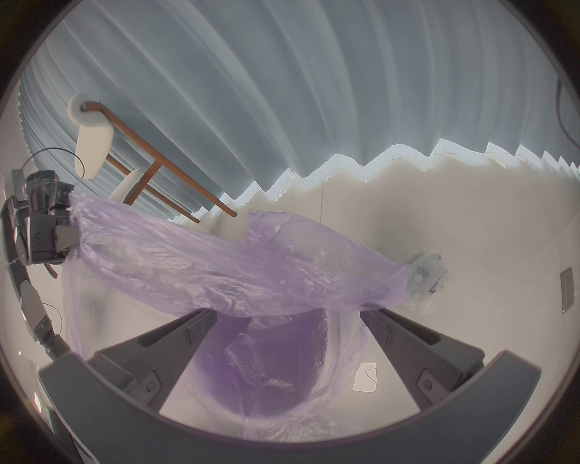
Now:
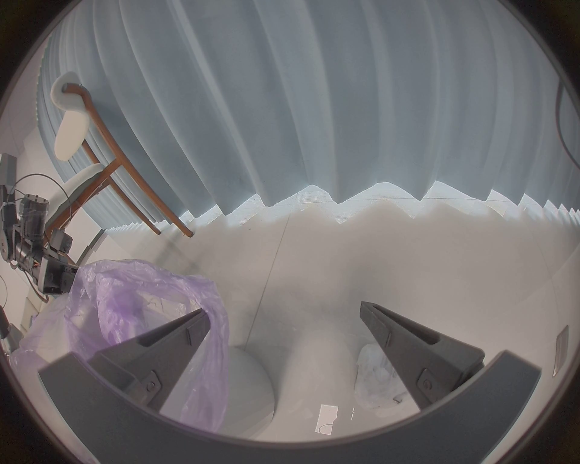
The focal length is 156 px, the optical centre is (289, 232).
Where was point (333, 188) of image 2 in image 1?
[358, 154]
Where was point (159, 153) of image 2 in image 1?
[193, 148]
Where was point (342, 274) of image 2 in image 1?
[376, 219]
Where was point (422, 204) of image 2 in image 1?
[431, 159]
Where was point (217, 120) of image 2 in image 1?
[247, 110]
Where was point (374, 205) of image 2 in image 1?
[391, 164]
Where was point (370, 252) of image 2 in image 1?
[395, 200]
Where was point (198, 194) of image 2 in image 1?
[235, 178]
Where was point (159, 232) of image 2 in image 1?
[198, 221]
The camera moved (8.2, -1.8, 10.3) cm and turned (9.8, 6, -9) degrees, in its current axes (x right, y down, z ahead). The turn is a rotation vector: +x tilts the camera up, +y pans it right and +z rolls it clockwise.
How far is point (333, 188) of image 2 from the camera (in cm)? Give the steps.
In image 1: (358, 154)
Lens distortion: too large to triangulate
Depth by eye ≈ 38.3 cm
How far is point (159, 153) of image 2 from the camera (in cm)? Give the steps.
In image 1: (193, 148)
Lens distortion: too large to triangulate
Depth by eye ≈ 41.6 cm
